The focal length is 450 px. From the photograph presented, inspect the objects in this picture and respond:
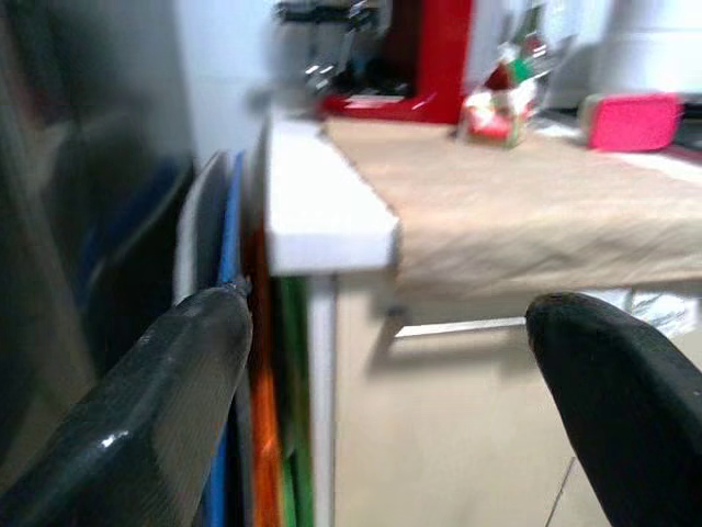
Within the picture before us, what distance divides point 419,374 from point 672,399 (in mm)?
367

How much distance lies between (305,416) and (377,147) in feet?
1.00

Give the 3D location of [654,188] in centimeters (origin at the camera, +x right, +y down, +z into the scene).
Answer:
(29.1, -7.3, 42.3)

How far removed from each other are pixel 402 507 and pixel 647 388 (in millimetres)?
531

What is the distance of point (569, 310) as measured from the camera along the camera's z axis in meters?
0.09

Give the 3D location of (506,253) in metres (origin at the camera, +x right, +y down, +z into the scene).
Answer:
(0.116, -0.008, 0.333)

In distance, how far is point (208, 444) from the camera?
7.8cm

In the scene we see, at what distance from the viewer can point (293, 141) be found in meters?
0.54

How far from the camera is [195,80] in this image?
79.2cm

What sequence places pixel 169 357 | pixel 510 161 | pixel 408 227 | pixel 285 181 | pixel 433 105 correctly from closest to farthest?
pixel 169 357 < pixel 408 227 < pixel 285 181 < pixel 510 161 < pixel 433 105

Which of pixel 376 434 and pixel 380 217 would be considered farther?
pixel 376 434

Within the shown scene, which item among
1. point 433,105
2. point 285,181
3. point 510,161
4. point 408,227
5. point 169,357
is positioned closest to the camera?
point 169,357

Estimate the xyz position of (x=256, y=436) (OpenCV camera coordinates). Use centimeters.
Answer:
(-8.7, 15.8, 40.8)

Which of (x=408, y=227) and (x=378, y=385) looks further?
(x=378, y=385)

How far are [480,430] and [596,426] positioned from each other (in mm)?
433

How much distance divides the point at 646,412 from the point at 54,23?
0.36 m

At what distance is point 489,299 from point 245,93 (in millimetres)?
645

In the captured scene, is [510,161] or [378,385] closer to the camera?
[378,385]

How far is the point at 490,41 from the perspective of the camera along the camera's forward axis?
0.61m

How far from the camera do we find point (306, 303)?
0.37 m

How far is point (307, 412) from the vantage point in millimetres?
438

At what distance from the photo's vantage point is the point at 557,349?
9.0cm

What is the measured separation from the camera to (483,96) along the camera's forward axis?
0.55 m
